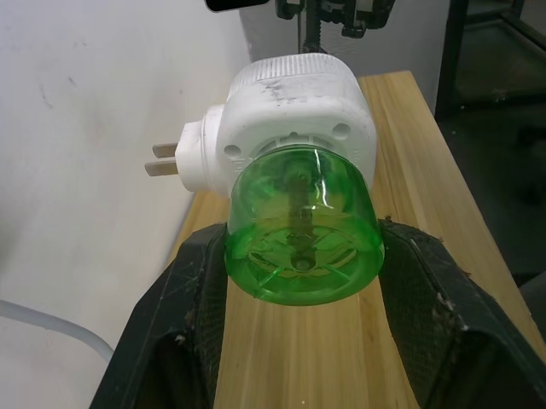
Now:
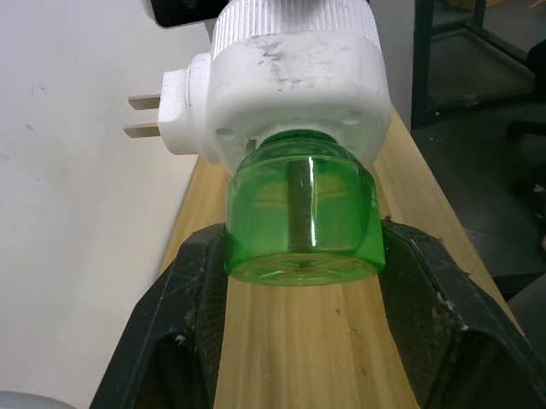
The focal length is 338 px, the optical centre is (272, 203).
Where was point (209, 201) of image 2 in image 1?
hidden
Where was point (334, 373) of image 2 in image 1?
[345, 340]
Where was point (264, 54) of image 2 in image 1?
moved
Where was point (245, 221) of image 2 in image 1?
moved
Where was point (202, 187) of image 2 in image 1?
hidden
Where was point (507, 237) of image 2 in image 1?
[524, 236]
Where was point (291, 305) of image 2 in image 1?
hidden
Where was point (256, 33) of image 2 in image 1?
moved
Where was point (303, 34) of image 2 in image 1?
moved
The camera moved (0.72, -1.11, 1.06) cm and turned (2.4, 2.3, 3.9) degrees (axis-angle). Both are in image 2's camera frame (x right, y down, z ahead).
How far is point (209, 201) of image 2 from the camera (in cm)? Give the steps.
In image 1: hidden, so can't triangulate
Estimated depth ≈ 42.0 cm
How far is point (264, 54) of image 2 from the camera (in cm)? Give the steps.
In image 1: it moved, so can't triangulate
Estimated depth ≈ 8.1 cm
